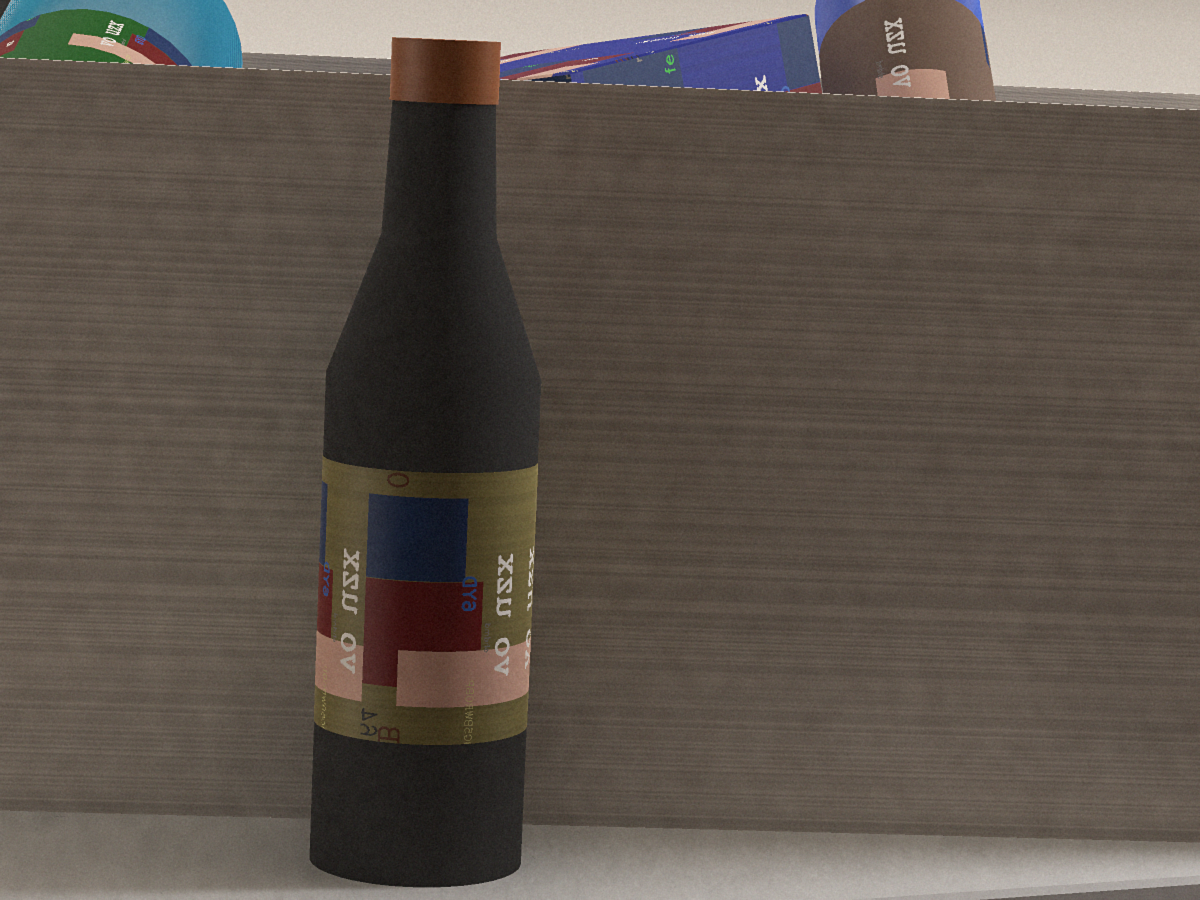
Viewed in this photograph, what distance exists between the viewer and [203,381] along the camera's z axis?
950 mm

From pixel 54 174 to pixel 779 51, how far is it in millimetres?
276

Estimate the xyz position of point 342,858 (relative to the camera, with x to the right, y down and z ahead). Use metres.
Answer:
(-0.071, 0.113, 0.904)

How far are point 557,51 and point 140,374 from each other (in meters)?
0.276

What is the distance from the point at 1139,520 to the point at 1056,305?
7.0cm

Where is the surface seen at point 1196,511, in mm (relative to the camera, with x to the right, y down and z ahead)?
(178, 18, 976)

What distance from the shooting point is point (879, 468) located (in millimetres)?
968

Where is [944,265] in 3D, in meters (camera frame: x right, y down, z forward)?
(0.101, -0.054, 0.961)

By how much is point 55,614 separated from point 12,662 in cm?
1.9

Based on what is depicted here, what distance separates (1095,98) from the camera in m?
1.354

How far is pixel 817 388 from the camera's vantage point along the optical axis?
963 mm

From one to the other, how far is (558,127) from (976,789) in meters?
0.235

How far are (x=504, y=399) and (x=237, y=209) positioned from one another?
0.366 feet

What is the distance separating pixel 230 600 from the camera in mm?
959

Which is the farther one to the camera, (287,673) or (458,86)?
(287,673)

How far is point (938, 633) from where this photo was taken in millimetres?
975

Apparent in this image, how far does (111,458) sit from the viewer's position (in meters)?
0.952

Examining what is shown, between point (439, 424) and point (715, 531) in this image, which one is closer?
point (439, 424)

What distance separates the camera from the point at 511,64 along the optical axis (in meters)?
1.136

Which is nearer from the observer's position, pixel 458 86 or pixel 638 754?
pixel 458 86

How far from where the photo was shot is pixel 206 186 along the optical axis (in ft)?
3.094
